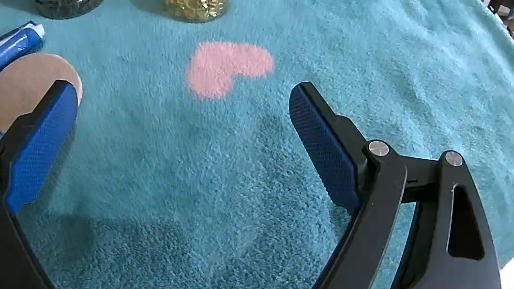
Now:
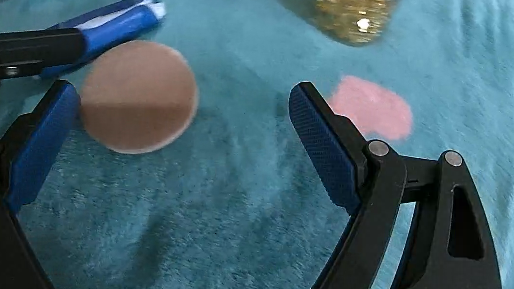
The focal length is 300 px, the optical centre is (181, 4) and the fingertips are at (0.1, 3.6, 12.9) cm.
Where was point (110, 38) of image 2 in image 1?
[4, 59]
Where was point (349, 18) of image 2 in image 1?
out of view
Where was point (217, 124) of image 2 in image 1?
[103, 102]
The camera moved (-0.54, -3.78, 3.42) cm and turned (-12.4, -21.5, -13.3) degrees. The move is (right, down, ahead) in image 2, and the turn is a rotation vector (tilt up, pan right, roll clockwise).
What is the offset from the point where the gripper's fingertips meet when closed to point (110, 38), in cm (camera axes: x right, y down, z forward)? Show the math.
Same point in image 1: (4, 59)
Lens distortion: noticeable, but triangulation still works here
Corrected for the turn = (4, 59) rotated by (12.4, 21.5, 13.3) degrees = (134, -34)
Shift in y = -34 - 38 = -72 px
Pixels from centre = -34 - 4 = -38 px
Depth = (focal length * move down - pixels from centre * move ahead) / shift = (300 * (-3.78) - (-38) * 3.42) / (-72) = (-1134 - (-129.96)) / (-72) = -1004.04 / (-72) = 13.9 cm
Right of the camera = (x - centre x) * depth / focal length = (110 - 181) * 13.9 / 300 = -3.3 cm
Down from the camera = (y - centre y) * depth / focal length = (38 - 4) * 13.9 / 300 = 1.6 cm
Offset = (right, down, depth) - fingertips = (-3.3, 1.6, 13.9) - (0.1, 3.6, 12.9) = (-3.4, -2.0, 1.0) cm
Would closing now pinch that exact spot? maybe
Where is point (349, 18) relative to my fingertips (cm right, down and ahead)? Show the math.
Same point in image 1: out of view, so can't triangulate
Depth by eye ≈ 12.6 cm
Right of the camera ≈ 8.0 cm
Down from the camera ≈ 0.7 cm
Offset = (right, down, depth) - fingertips = (8.0, 0.7, 12.6) - (0.1, 3.6, 12.9) = (7.9, -2.9, -0.3) cm
Would closing now pinch that exact spot? no
